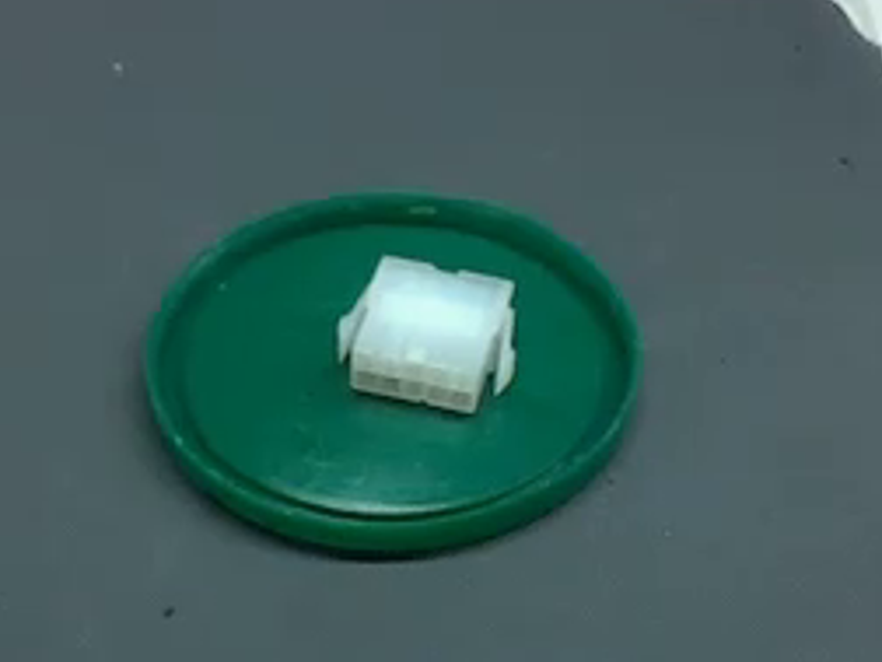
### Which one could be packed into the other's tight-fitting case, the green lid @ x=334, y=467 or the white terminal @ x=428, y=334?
the white terminal

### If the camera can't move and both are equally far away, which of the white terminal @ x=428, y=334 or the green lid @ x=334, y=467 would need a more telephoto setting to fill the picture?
the white terminal

